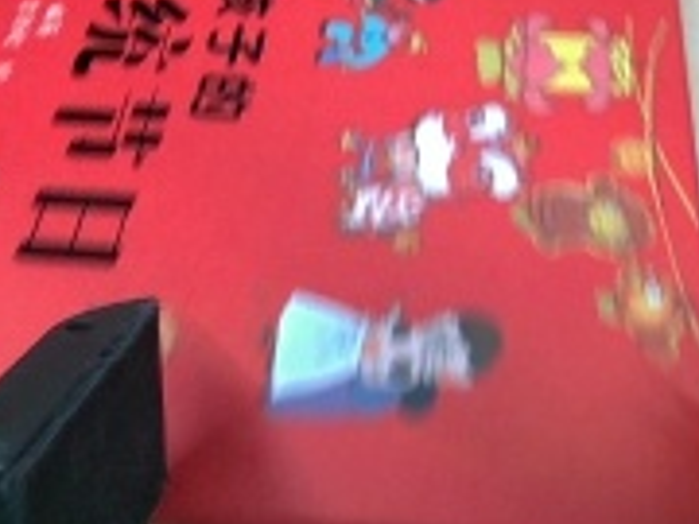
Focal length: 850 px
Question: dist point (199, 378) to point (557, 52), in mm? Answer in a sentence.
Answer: A string stretched from point (199, 378) to point (557, 52) would measure 78 millimeters.

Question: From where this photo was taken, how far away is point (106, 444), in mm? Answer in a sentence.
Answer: By my estimate, point (106, 444) is 73 millimeters from the camera.

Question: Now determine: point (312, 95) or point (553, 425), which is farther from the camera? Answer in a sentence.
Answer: Between point (312, 95) and point (553, 425), the greater distance from the camera belongs to point (312, 95).

